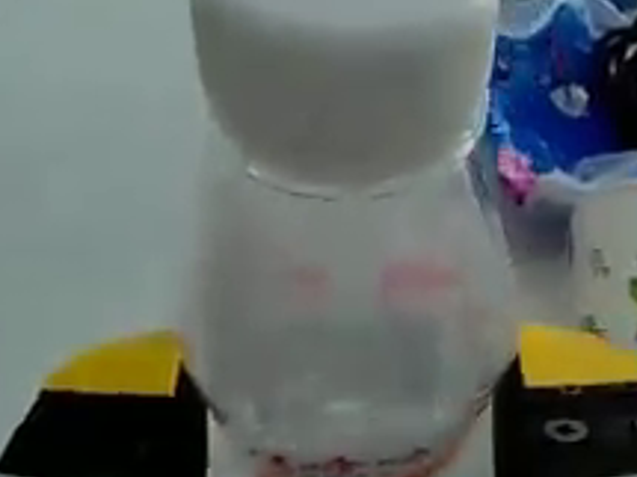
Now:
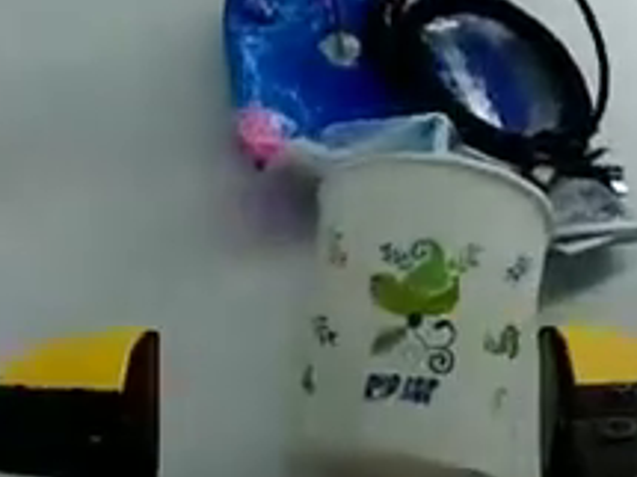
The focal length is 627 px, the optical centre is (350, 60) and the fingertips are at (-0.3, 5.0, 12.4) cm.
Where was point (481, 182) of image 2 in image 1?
out of view
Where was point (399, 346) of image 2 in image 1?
out of view
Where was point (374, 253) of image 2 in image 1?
[631, 261]
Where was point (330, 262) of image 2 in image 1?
[592, 272]
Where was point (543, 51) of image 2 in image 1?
out of view
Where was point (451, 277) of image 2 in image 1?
out of view
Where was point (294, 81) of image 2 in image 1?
[534, 128]
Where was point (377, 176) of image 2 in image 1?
[626, 198]
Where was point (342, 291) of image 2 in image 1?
[605, 295]
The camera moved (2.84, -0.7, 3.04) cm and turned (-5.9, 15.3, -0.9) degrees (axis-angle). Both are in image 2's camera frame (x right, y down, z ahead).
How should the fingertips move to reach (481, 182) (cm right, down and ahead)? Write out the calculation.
Match in image 1: out of view, so can't triangulate
Estimated depth ≈ 16.5 cm
Right of the camera = (x − centre x) × depth / focal length = (481 − 350) × 16.5 / 627 = 3.4 cm
Down from the camera = (y − centre y) × depth / focal length = (182 − 60) × 16.5 / 627 = 3.2 cm
From the fingertips = (right, down, depth) − fingertips = (3.4, 3.2, 16.5) − (-0.3, 5.0, 12.4) = (3.7, -1.8, 4.1) cm
Is that point where the fingertips would close? no
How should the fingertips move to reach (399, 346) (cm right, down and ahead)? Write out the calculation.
Match in image 1: out of view, so can't triangulate
Estimated depth ≈ 13.6 cm
Right of the camera ≈ 1.2 cm
Down from the camera ≈ 6.7 cm
From the fingertips = (right, down, depth) − fingertips = (1.2, 6.7, 13.6) − (-0.3, 5.0, 12.4) = (1.5, 1.7, 1.2) cm
Is that point where the fingertips would close? maybe
